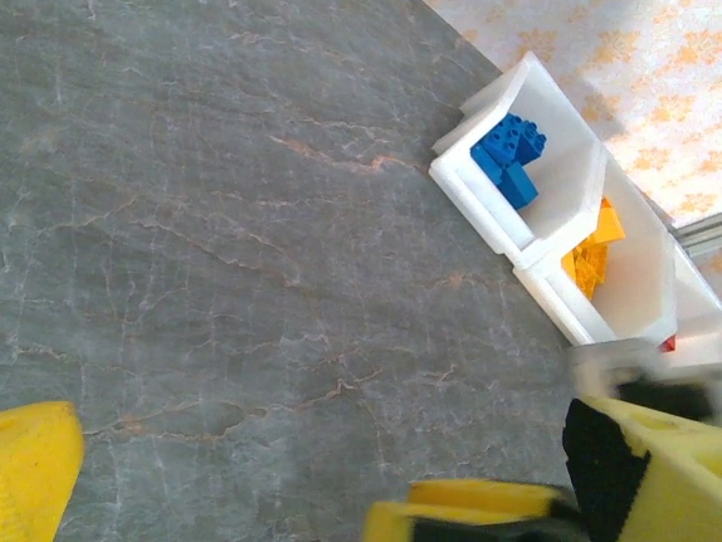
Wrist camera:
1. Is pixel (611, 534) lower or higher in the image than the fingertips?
Lower.
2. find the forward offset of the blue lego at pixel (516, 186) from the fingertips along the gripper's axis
~359 mm.
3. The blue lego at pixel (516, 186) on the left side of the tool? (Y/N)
N.
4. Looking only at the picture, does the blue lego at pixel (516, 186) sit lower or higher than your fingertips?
Higher.
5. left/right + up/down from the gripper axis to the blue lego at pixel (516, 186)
Right by 178 mm, down by 79 mm.
